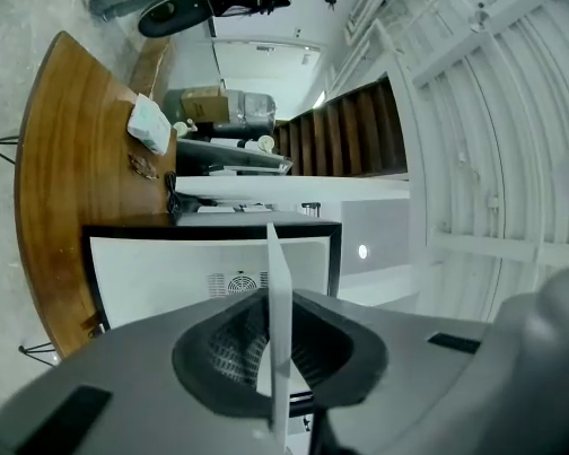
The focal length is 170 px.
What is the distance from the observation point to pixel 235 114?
194.3cm

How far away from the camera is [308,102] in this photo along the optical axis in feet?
13.26

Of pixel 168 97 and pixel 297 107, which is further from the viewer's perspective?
pixel 297 107

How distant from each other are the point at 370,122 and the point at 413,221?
1.44 metres

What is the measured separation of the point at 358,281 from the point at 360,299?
15.2cm

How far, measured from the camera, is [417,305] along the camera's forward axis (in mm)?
1541

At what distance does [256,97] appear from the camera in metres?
1.95

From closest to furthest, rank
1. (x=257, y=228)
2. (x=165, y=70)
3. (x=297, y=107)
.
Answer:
(x=257, y=228) < (x=165, y=70) < (x=297, y=107)

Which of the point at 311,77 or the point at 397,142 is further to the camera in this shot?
the point at 311,77

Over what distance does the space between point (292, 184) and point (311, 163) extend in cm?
162.2

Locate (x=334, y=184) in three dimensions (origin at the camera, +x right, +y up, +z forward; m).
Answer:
(0.459, 0.382, 1.487)

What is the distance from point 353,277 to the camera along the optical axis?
149.6 centimetres

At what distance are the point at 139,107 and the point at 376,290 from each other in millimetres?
1820

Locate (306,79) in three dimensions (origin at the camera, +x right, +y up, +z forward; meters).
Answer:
(0.591, 3.489, 3.183)

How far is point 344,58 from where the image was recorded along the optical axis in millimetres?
2310

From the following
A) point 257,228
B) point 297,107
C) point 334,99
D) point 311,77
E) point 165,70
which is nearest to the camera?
point 257,228

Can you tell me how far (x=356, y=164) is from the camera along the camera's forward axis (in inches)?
87.66

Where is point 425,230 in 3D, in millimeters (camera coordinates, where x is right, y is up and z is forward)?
(1417, -65, 1479)

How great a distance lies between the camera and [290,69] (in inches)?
111.96

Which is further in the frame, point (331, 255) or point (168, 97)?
point (168, 97)

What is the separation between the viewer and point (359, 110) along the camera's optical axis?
6.804 feet

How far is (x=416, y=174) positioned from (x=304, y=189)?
48.36 inches

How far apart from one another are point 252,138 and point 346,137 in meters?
1.41
